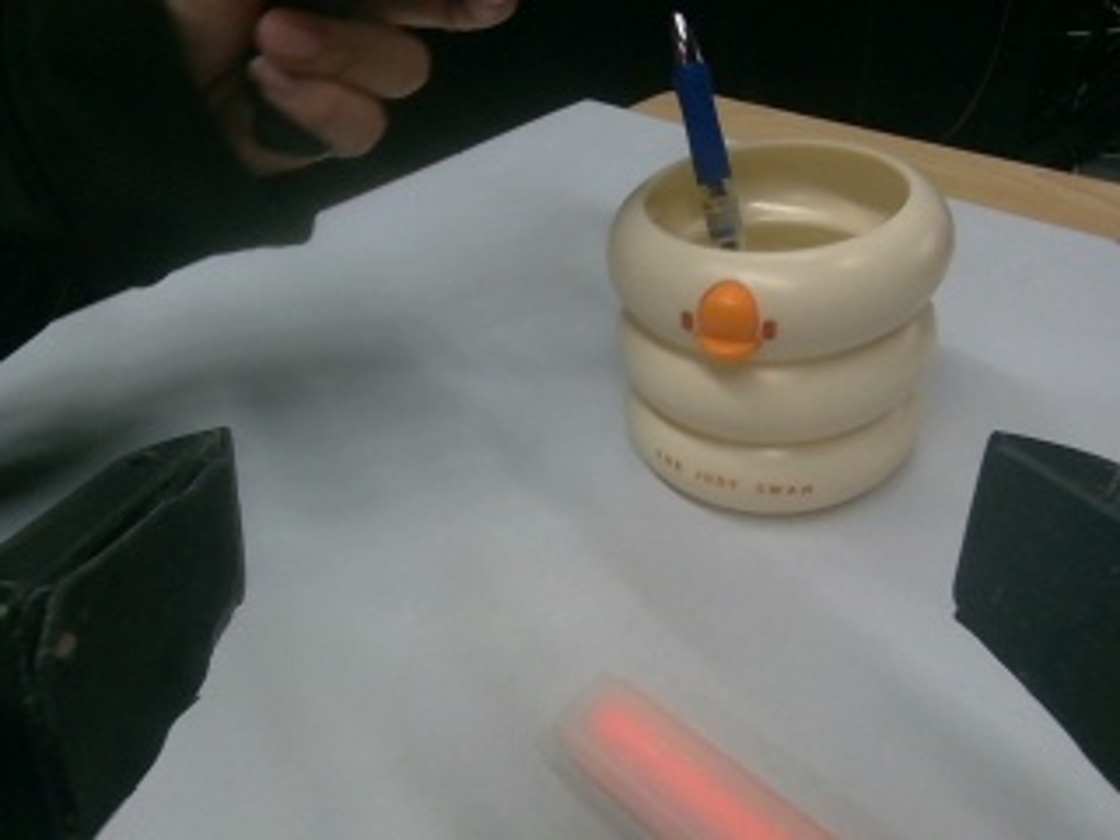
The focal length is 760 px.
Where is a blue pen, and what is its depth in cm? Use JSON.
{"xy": [694, 78], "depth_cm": 23.7}
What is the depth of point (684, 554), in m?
0.258
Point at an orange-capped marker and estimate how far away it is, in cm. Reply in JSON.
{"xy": [687, 792], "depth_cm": 18.5}
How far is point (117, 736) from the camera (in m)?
0.066
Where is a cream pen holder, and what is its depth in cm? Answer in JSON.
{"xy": [775, 330], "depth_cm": 20.6}
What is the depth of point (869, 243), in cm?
20.4
